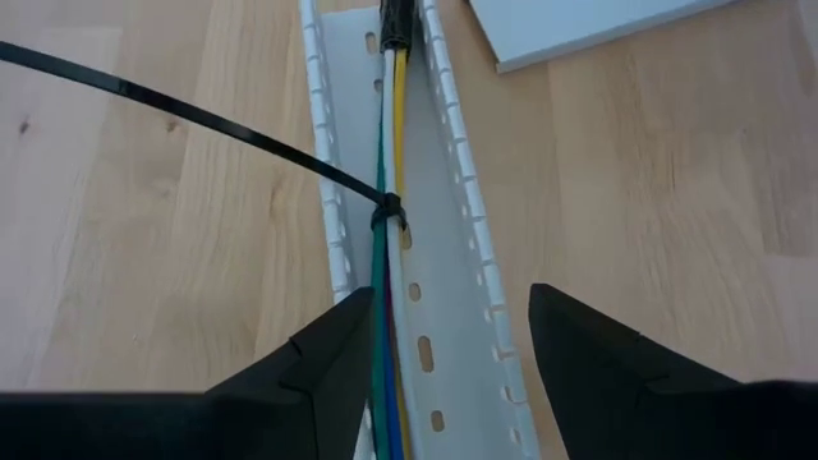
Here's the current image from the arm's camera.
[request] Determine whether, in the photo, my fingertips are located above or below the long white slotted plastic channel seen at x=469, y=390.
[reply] In the photo, the fingertips are above the long white slotted plastic channel seen at x=469, y=390.
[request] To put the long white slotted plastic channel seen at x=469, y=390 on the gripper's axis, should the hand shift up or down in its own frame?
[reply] Move down.
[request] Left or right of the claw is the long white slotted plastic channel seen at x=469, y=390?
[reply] Pretty sure it's right.
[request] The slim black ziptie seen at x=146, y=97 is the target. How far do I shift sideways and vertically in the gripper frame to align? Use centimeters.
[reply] The gripper should go 7.9 cm to the left and 5.2 cm up.
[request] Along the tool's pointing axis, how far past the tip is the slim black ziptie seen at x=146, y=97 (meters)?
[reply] Estimated 0.015 m.
